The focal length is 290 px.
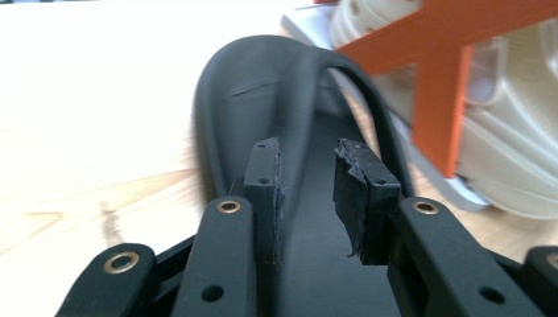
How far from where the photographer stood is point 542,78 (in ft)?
0.700

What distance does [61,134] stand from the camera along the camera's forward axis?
0.568ft

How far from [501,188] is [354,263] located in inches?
4.48

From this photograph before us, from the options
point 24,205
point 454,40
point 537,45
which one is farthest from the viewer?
point 537,45

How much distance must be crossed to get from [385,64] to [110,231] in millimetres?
211

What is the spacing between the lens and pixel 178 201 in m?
0.166

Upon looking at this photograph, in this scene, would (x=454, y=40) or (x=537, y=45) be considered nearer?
(x=454, y=40)

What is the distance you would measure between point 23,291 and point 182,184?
84 millimetres

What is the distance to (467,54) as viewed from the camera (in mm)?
170

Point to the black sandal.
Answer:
(277, 85)

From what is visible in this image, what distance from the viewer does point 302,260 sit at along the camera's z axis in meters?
0.161

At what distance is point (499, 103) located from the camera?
0.180 m

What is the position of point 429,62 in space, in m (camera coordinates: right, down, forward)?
(0.099, -0.063, 0.187)

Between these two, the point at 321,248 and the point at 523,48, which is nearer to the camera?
the point at 321,248

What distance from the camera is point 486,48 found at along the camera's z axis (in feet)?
0.575

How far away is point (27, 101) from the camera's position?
0.593 ft

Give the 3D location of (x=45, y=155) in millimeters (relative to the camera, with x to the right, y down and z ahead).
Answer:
(-135, -2, 164)

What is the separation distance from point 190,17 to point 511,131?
0.270 m
